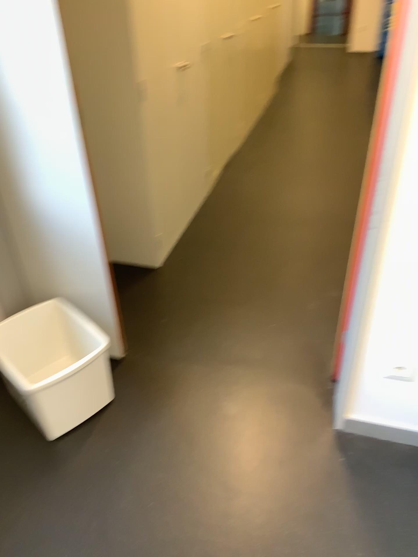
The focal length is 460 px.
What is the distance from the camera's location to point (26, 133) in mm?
1523

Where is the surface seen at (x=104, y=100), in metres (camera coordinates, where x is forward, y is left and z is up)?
(2.15, 0.48, 0.80)

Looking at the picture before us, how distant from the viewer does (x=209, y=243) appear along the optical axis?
2.85 meters

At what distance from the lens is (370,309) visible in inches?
54.6

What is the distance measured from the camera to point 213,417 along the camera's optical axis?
70.2 inches

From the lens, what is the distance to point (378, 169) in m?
1.17

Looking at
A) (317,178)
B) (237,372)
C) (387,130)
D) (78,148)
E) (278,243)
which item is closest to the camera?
(387,130)

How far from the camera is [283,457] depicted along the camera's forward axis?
1.63 meters

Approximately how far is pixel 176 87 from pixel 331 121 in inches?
104

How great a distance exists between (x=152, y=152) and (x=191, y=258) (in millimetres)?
659

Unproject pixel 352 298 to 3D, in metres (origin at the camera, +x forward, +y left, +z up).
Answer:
(1.43, -0.45, -0.08)

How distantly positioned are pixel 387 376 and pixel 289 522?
22.0 inches

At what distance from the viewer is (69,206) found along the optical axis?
1.64 metres

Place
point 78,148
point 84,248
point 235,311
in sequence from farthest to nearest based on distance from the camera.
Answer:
point 235,311, point 84,248, point 78,148

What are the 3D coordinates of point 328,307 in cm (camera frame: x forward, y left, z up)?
(231, -60, -17)

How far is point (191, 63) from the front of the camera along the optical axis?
2799mm

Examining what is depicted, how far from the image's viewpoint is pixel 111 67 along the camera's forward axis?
2047 mm

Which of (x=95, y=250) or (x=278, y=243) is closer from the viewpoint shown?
(x=95, y=250)

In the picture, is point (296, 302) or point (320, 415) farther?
point (296, 302)

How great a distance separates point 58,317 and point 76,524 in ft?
2.63

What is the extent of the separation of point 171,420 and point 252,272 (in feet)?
3.45

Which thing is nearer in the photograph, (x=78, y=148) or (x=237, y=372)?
(x=78, y=148)

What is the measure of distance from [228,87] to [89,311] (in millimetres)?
2600
